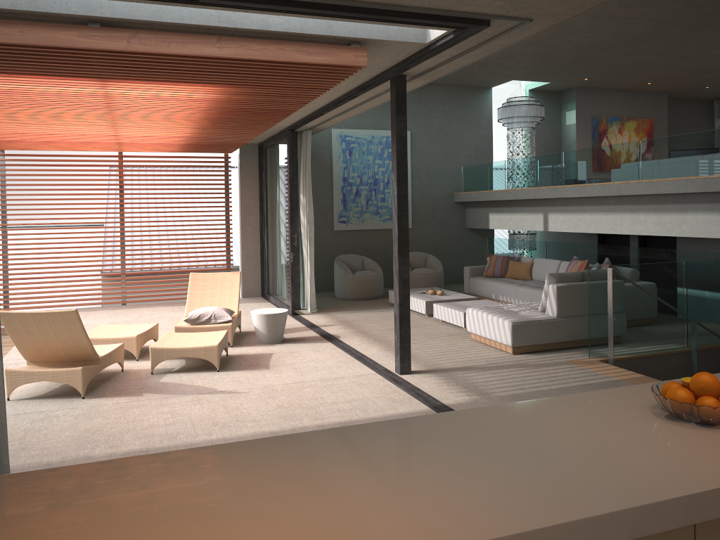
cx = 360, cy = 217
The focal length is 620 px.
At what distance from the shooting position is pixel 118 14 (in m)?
4.19

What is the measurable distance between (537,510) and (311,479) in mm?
588

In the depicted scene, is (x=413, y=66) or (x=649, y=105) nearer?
(x=413, y=66)

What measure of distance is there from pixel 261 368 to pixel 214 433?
6.21 ft

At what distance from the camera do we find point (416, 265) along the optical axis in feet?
39.5

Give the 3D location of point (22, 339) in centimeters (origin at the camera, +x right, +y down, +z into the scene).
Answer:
(-305, 110, 562)

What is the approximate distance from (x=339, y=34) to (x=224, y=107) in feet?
7.87

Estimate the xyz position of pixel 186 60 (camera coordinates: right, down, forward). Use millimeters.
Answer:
(-1294, -1177, 4638)

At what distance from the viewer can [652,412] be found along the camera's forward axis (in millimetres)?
2171

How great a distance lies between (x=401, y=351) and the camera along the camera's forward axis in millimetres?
6108

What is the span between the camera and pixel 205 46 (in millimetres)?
4467

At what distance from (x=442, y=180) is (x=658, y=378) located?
721cm

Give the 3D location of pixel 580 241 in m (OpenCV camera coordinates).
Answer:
(4.46, 0.48, 12.58)

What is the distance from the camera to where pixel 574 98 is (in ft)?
45.9

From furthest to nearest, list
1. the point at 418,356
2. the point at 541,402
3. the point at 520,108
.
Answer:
the point at 520,108
the point at 418,356
the point at 541,402

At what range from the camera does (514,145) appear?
13.9 metres

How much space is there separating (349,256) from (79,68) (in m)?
7.54

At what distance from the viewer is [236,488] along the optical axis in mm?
1633

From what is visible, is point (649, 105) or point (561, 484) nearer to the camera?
point (561, 484)

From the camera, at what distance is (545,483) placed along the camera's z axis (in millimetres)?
1628

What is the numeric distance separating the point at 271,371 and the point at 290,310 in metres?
3.37

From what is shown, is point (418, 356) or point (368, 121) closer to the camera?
point (418, 356)

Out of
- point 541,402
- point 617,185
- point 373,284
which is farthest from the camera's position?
point 373,284
